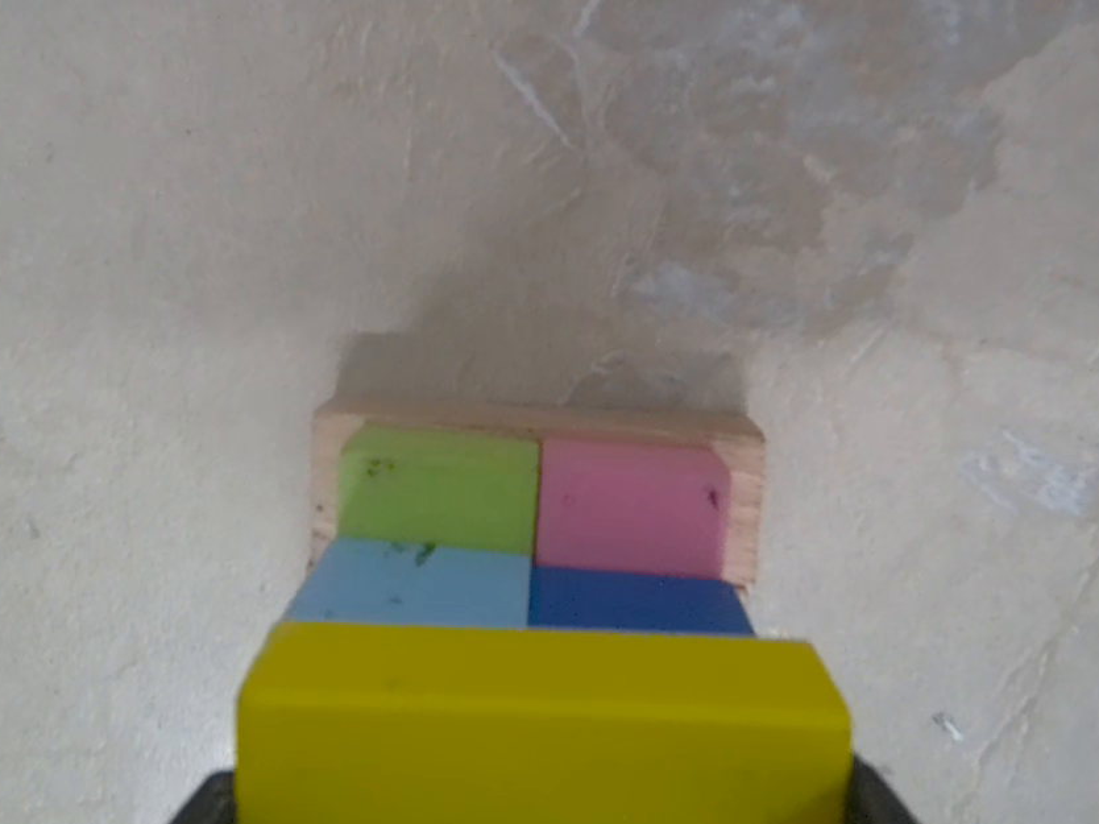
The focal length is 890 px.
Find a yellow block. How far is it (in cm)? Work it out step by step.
Position in the image: (544, 807)
Endpoints: (237, 797), (841, 818)
Span in pixels = √((841 − 237)² + (818 − 797)²) = 604 px
True span ≈ 6.0 cm
Distance from the camera = focal length × true span ÷ span in pixels = 890 × 6.0 ÷ 604 = 8.8 cm
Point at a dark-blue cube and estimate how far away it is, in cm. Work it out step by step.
Position in the image: (633, 604)
Endpoints: (531, 597), (741, 606)
Span in pixels = √((741 − 531)² + (606 − 597)²) = 210 px
True span ≈ 3.0 cm
Distance from the camera = focal length × true span ÷ span in pixels = 890 × 3.0 ÷ 210 = 12.7 cm
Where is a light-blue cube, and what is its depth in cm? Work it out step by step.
Position in the image: (378, 582)
Endpoints: (306, 579), (530, 587)
Span in pixels = √((530 − 306)² + (587 − 579)²) = 224 px
True span ≈ 3.0 cm
Distance from the camera = focal length × true span ÷ span in pixels = 890 × 3.0 ÷ 224 = 11.9 cm
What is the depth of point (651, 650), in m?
0.098
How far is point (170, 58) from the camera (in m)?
0.155
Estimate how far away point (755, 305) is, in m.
0.158
